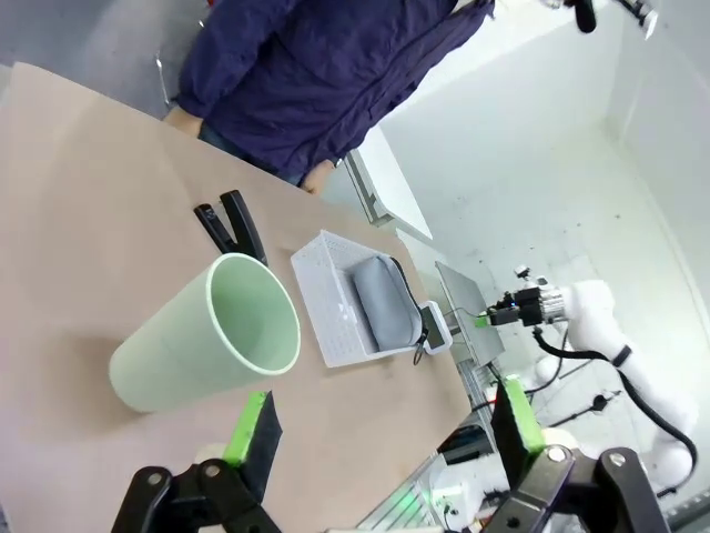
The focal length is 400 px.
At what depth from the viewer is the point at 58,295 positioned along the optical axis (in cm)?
28.3

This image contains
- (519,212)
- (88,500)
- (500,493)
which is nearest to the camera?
(88,500)

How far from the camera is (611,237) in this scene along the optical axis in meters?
2.66

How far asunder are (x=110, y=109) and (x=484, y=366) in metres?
2.15

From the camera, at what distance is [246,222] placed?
1.612 feet

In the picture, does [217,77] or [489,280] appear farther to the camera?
[489,280]

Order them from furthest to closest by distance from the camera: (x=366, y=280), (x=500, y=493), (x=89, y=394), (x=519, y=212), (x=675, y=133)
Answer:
(x=519, y=212) > (x=675, y=133) > (x=500, y=493) > (x=366, y=280) > (x=89, y=394)

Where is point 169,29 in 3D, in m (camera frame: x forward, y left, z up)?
(2.116, 1.233, 1.608)

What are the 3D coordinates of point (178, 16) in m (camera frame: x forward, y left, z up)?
(2.278, 1.277, 1.845)

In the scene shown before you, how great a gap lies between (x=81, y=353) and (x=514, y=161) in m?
3.21

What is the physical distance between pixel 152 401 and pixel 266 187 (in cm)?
47.6

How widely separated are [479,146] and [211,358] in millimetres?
2811

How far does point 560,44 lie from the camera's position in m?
1.87

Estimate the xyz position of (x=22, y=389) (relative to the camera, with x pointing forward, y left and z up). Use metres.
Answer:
(0.221, 0.254, -0.089)

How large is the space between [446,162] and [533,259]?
103.1cm

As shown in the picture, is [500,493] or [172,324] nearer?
[172,324]

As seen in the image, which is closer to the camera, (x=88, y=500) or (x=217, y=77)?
(x=88, y=500)

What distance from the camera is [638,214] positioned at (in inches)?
100.67

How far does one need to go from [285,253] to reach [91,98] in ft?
1.26

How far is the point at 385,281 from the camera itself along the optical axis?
0.78 meters

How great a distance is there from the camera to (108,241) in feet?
1.17

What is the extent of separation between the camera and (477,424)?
210.0 cm

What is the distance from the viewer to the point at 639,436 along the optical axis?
245.9cm
